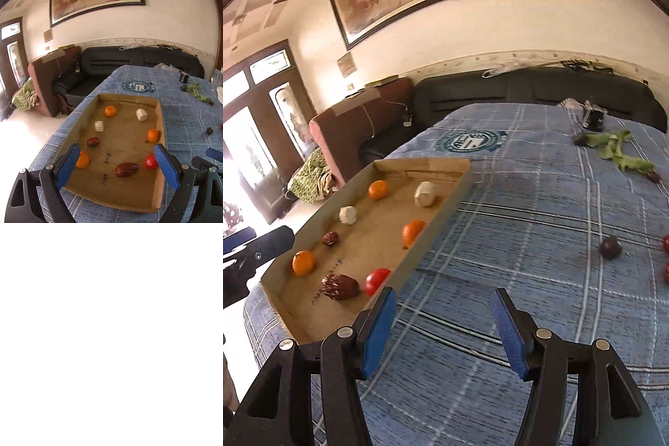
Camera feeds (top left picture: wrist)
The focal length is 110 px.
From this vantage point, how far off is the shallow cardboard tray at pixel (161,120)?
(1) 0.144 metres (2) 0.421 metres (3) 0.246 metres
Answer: 3
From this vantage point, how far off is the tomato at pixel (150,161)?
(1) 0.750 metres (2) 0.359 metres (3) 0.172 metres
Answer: 3
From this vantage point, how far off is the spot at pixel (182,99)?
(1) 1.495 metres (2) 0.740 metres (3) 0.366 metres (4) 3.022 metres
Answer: 3
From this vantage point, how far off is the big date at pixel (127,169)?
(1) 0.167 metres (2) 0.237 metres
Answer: 1
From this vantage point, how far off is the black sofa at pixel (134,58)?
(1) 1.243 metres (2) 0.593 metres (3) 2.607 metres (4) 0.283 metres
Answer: 1
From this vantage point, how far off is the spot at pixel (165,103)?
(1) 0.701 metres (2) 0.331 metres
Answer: 2
